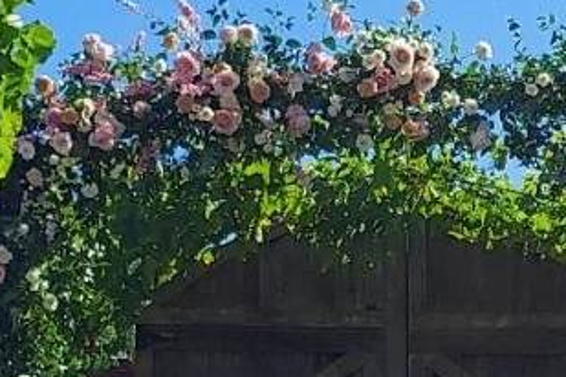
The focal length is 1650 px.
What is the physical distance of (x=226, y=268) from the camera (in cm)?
698

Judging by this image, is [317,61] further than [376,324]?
No

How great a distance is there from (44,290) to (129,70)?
2.76 ft

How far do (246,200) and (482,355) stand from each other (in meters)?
1.41

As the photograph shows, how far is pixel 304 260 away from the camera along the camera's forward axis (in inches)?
275

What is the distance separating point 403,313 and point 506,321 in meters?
0.43

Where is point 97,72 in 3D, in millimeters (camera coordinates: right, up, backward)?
(-660, 415, -5937)

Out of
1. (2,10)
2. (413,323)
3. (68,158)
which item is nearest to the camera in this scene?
(2,10)

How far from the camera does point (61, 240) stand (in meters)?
5.91

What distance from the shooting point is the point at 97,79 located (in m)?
5.93

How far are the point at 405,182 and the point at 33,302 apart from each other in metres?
1.44

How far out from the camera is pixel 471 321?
22.7 ft

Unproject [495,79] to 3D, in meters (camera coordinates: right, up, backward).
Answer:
(0.76, 0.39, -5.91)

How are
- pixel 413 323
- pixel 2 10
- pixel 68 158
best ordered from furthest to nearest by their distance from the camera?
pixel 413 323 → pixel 68 158 → pixel 2 10

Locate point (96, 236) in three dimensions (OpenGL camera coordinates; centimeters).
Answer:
(-68, -18, -603)

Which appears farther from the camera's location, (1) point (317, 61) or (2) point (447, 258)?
(2) point (447, 258)

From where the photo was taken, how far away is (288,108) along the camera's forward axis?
5.90 meters

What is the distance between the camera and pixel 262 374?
699 cm

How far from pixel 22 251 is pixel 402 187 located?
4.65ft

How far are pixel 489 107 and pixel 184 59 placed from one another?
1107 millimetres

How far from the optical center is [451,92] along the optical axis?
19.5ft

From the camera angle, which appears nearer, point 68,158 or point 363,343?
point 68,158

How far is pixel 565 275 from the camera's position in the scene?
22.7 ft
